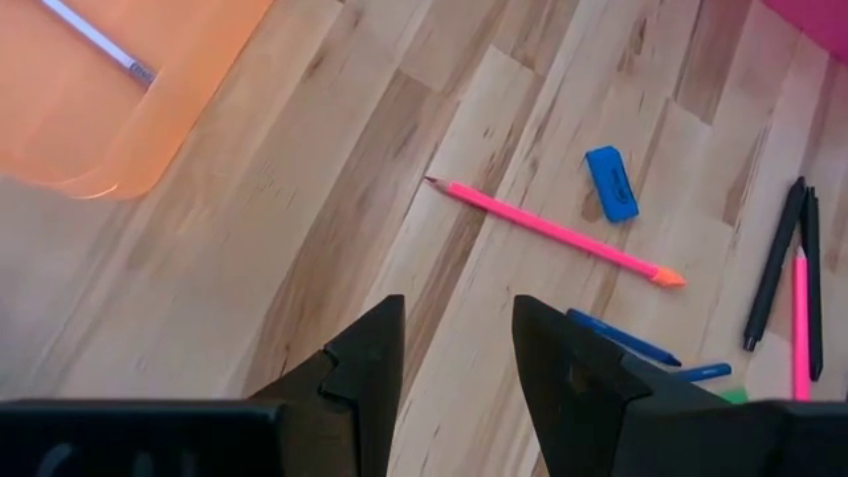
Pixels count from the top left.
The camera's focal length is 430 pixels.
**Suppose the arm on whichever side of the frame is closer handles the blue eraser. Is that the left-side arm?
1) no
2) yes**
1

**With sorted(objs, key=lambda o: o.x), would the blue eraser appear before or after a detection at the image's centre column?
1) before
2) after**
2

